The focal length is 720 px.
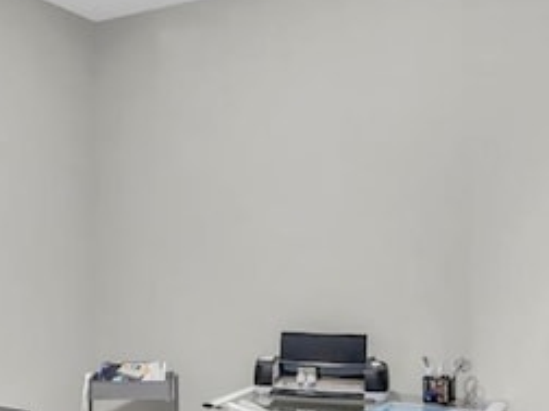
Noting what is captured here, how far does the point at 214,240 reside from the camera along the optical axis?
366cm

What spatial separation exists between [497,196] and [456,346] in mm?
651

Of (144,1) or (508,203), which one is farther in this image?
(144,1)

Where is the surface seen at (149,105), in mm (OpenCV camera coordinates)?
(-686, -536, 3865)

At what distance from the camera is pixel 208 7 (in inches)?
147

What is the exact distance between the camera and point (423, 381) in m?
3.05

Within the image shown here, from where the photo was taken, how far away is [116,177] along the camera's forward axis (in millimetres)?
3929

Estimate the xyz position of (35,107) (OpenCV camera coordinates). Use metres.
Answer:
(-1.23, -0.50, 3.60)

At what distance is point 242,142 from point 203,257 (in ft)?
2.04

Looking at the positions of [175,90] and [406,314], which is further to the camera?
[175,90]

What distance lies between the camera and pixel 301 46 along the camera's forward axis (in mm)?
3499

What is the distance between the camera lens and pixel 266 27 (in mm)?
3583

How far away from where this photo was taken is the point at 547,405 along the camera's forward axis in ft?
9.61

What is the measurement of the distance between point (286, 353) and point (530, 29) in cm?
169

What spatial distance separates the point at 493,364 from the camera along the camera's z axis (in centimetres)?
303

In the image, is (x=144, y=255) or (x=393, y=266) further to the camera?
(x=144, y=255)

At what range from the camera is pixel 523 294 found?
300cm

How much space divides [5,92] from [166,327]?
1442 millimetres

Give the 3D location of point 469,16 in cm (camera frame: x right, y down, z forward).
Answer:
(80, -79, 318)

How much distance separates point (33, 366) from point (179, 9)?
2.00m

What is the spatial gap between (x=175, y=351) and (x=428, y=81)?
1.82 metres
